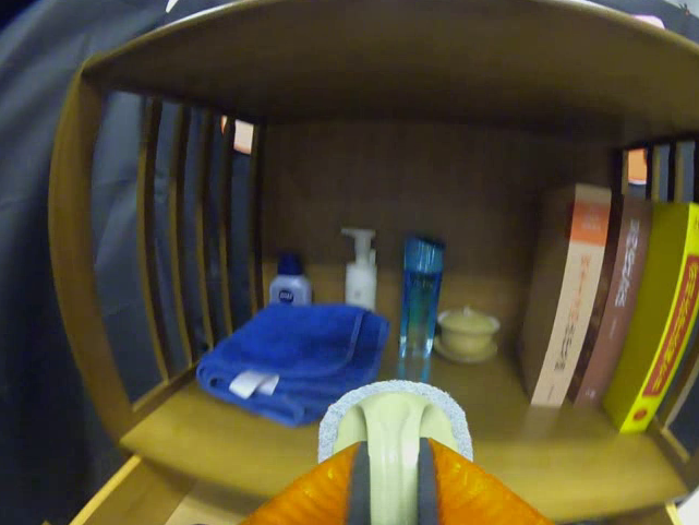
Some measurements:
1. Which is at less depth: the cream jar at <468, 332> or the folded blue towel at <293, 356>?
the folded blue towel
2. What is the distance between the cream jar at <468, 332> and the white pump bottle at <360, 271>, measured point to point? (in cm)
17.8 centimetres
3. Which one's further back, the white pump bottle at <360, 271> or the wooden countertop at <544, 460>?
the white pump bottle
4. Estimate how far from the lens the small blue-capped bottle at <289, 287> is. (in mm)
512 millimetres
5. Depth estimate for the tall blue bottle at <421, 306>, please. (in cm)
49.3 centimetres
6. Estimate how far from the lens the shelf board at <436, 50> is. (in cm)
21.4 centimetres
